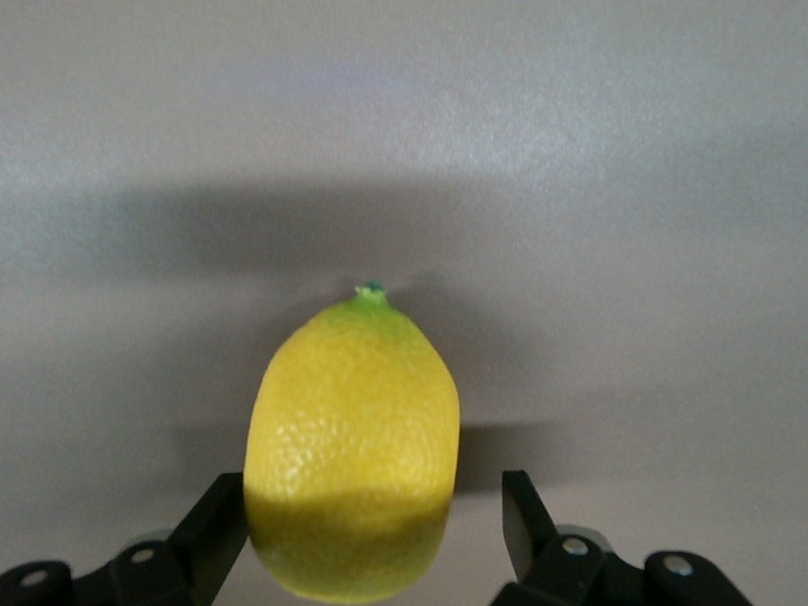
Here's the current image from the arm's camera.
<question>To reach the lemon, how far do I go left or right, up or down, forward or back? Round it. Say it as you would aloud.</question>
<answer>left: zero inches, up: one inch, back: two inches</answer>
